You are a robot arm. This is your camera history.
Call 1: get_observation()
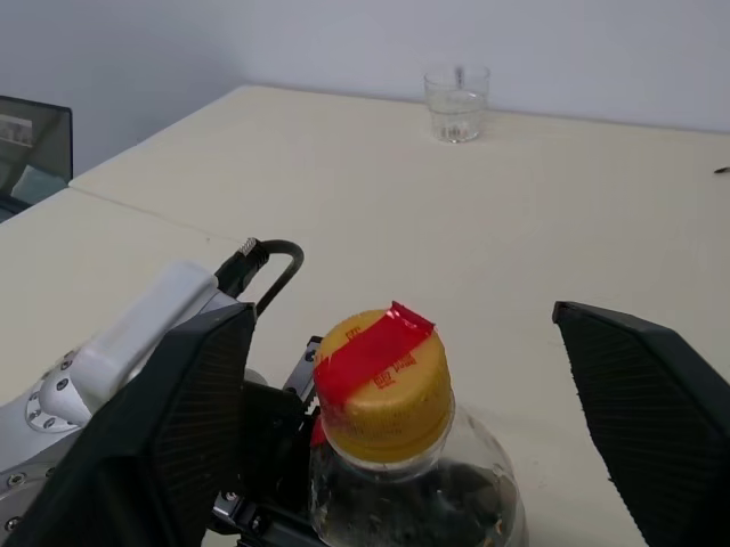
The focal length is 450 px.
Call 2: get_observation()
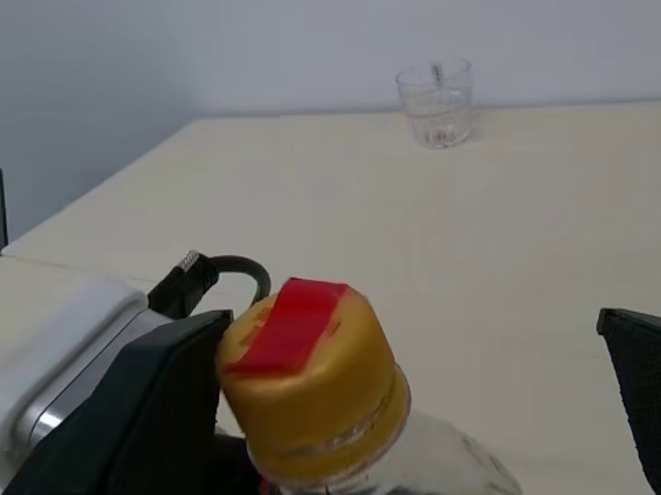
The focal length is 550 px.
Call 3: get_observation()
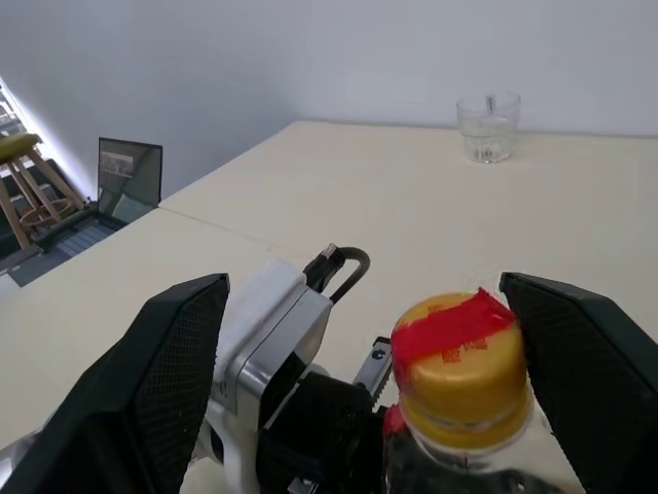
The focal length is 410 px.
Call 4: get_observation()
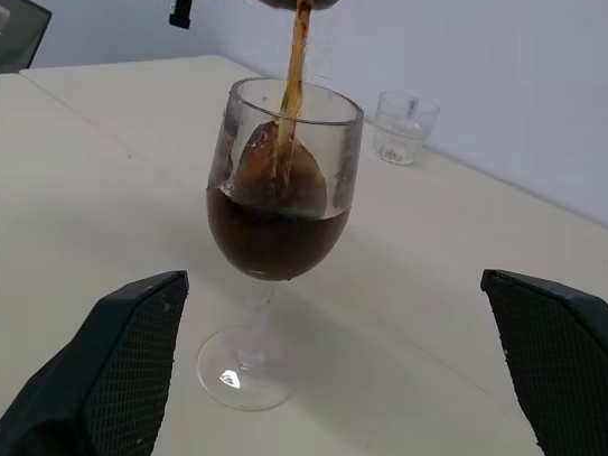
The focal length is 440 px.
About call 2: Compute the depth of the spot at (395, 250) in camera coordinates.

47.2 cm

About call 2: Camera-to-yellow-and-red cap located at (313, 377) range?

8.0 cm

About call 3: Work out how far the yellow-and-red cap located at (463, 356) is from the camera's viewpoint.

8.9 cm

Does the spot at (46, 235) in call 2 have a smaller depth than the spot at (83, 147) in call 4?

Nope

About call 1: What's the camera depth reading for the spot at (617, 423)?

8.0 cm

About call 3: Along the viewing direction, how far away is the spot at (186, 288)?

8.5 cm

